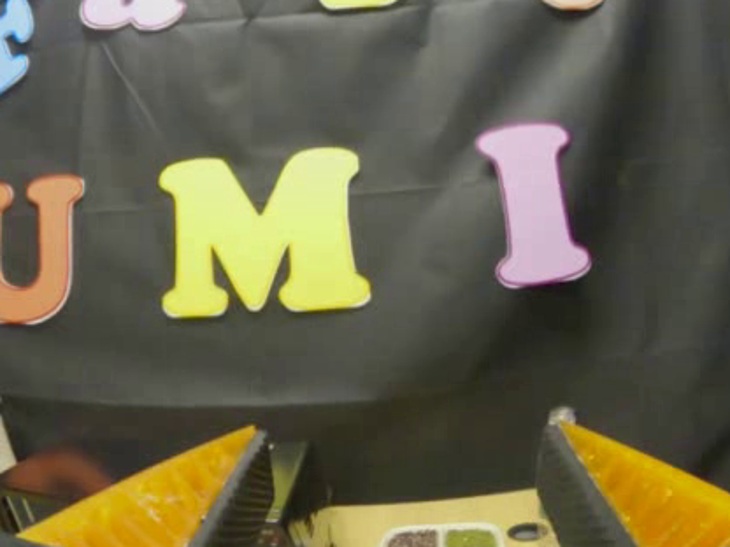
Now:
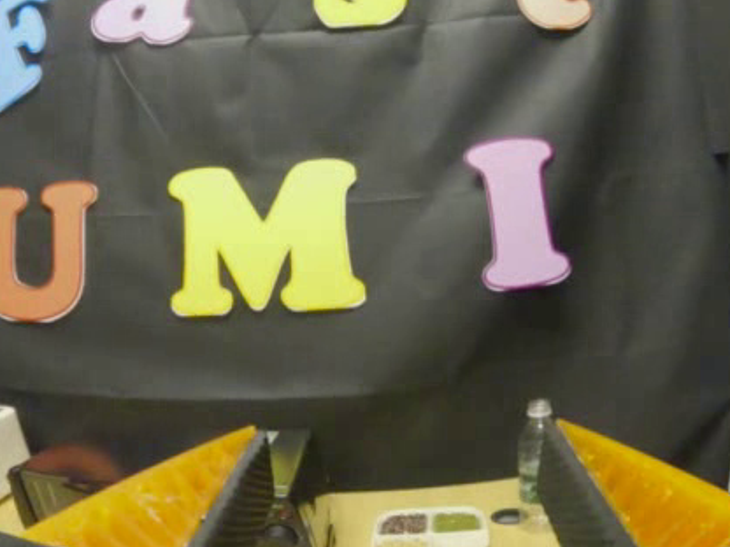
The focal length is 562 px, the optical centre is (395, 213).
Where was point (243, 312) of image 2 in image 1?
[239, 313]
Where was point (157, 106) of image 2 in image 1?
[147, 95]
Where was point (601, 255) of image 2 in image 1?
[622, 248]
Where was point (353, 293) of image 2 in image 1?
[357, 291]
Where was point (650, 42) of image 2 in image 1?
[668, 24]
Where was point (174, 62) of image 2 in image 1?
[165, 48]
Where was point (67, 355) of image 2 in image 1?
[54, 359]
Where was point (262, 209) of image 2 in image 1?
[258, 202]
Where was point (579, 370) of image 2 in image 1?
[601, 372]
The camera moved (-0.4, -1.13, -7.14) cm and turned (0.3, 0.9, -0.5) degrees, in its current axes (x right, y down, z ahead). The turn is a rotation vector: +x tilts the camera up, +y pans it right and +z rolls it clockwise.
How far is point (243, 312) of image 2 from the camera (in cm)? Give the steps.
In image 1: (239, 313)
Lens distortion: too large to triangulate
Estimated depth ~ 96.7 cm
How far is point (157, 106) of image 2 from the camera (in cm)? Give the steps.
In image 1: (147, 95)
Lens distortion: too large to triangulate
Estimated depth ~ 104.0 cm
